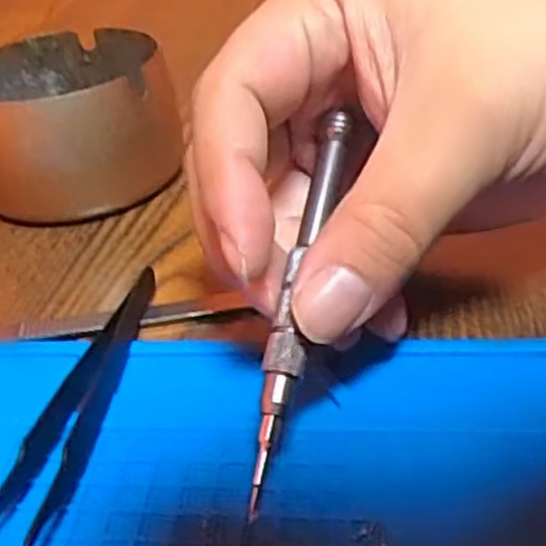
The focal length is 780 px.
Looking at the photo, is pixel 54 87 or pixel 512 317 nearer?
pixel 512 317

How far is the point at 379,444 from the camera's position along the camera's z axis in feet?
0.62

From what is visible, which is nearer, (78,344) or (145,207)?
(78,344)

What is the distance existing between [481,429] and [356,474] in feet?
0.11

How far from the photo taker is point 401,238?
0.583 ft

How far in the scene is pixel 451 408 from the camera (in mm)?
198

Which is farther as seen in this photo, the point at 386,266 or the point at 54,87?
the point at 54,87

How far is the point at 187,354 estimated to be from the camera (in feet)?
0.74

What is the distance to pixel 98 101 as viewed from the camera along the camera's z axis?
0.914 feet

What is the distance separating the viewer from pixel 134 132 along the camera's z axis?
0.29 meters

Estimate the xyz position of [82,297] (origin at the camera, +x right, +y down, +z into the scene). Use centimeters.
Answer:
(-6.3, 0.8, 25.7)

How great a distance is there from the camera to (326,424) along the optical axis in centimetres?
19.6

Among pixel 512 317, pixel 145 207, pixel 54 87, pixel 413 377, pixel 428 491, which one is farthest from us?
pixel 54 87

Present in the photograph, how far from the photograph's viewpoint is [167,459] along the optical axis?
19.1 centimetres

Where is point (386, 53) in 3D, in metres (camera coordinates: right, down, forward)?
(0.027, -0.052, 0.190)

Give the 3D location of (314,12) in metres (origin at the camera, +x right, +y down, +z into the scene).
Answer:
(0.010, -0.064, 0.197)

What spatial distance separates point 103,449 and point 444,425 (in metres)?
0.09

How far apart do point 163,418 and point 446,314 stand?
9.0 centimetres

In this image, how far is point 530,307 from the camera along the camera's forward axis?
0.765 feet

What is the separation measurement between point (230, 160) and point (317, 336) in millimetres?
45

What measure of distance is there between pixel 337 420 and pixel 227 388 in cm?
3.3

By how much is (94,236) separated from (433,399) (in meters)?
0.15

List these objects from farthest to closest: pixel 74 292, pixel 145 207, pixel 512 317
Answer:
pixel 145 207 > pixel 74 292 > pixel 512 317
